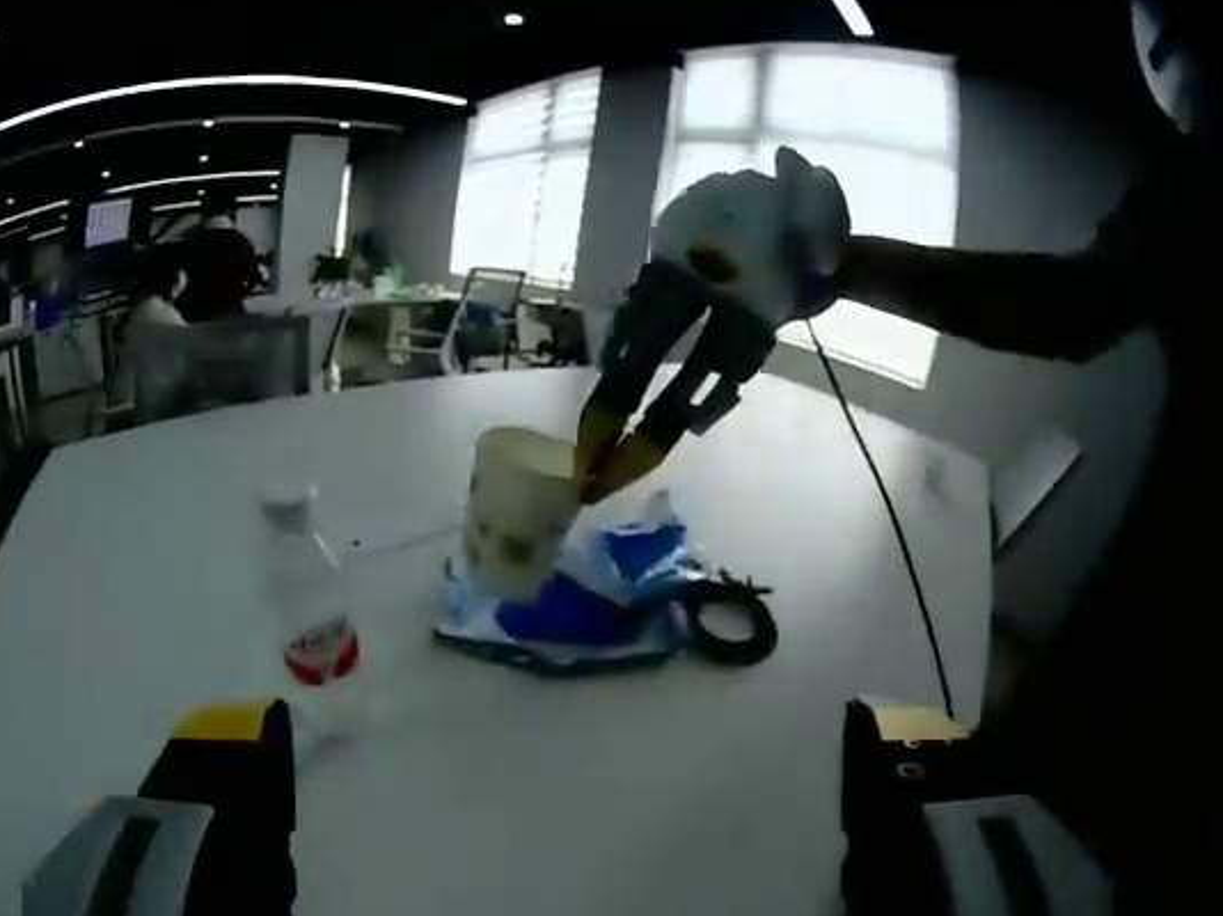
Prompt: What's the end-to-end length of the paper cup?
(a) 60 mm (b) 97 mm (c) 37 mm (d) 23 mm
Response: (b)

Prompt: For a two-finger grasp, how wide is the paper cup?
(a) 39 mm (b) 80 mm (c) 56 mm
Response: (c)

Prompt: Length of the straight line joining the bottle at [305, 589] and the paper cup at [525, 493]?
(a) 130 mm (b) 64 mm (c) 263 mm
Response: (a)

